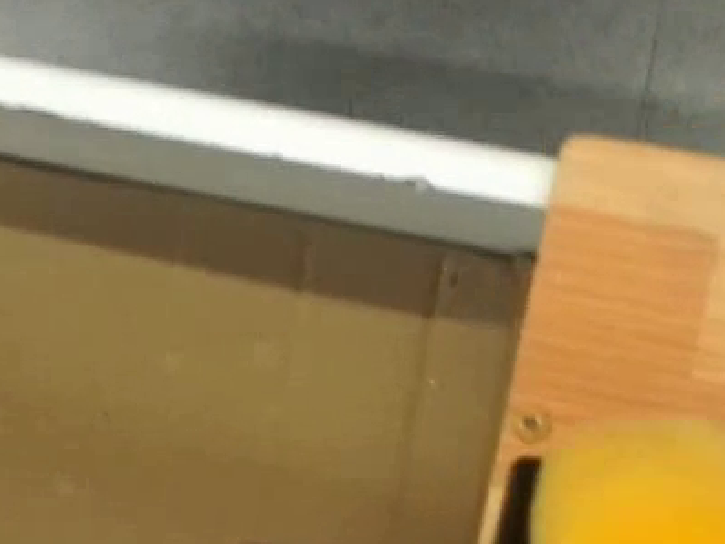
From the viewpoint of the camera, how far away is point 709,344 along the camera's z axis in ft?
0.932

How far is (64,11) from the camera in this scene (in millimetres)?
953

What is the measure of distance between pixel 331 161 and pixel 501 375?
3.49 inches

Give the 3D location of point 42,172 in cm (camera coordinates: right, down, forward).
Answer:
(-9.7, -3.0, 41.3)

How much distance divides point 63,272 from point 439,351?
0.118 m

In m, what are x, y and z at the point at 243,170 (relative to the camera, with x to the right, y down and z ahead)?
(-0.030, -0.026, 0.349)

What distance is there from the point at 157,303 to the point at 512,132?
516mm

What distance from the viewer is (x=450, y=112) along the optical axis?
0.892 m

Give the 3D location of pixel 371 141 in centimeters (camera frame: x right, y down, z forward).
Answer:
(0.2, -3.0, 32.0)

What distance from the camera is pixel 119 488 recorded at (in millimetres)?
399

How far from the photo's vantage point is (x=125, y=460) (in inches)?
15.73

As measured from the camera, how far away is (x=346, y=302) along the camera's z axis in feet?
1.273

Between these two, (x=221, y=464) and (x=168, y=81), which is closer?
(x=221, y=464)

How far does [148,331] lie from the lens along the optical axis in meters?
0.402

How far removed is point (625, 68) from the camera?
0.876 m

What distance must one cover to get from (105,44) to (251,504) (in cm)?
61.4

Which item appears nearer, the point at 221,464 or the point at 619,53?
the point at 221,464

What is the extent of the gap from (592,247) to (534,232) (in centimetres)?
3.9

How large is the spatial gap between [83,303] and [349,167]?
125 mm

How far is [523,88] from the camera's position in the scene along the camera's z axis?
34.88 inches
